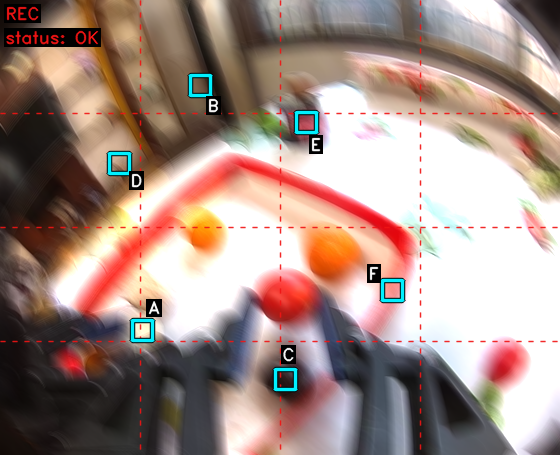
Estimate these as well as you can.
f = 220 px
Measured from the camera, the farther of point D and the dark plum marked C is point D.
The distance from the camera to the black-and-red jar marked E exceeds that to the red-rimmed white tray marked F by 0.138 metres.
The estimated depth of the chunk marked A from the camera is 0.123 metres.
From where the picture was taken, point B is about 1.591 metres away.
